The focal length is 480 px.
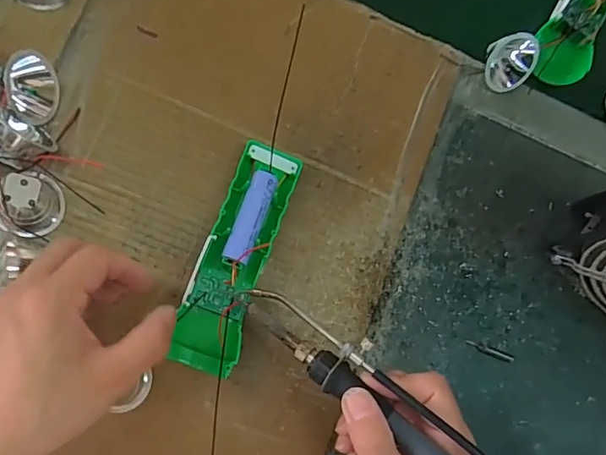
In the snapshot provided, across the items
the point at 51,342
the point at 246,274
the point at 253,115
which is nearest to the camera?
the point at 51,342

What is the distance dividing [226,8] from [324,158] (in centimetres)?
12.9

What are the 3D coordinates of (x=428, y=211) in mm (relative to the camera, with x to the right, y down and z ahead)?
(97, -11, 379)

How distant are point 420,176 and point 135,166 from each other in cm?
21.0

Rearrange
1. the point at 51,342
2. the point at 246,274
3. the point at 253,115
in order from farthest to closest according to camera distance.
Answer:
the point at 253,115 > the point at 246,274 > the point at 51,342

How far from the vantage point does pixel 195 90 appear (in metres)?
0.359

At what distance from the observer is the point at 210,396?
0.316 m

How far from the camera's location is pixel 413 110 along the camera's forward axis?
0.381 meters

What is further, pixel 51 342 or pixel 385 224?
pixel 385 224

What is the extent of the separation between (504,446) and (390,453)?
165 mm

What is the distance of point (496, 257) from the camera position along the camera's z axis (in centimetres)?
38.3

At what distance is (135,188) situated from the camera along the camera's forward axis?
0.337 meters

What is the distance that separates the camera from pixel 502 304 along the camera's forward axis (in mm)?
375

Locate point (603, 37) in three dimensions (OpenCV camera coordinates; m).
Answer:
(0.575, -0.356, 0.994)

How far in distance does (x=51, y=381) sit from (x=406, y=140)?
0.289 meters

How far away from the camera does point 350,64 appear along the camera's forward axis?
1.242ft

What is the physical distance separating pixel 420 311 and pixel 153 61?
266mm

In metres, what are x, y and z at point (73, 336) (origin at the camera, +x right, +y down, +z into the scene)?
(-0.111, 0.053, 0.223)

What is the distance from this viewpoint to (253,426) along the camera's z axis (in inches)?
12.59

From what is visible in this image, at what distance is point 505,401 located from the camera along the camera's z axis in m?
0.362

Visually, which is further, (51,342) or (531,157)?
(531,157)

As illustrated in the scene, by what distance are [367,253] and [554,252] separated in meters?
0.145

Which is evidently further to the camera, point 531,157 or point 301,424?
point 531,157
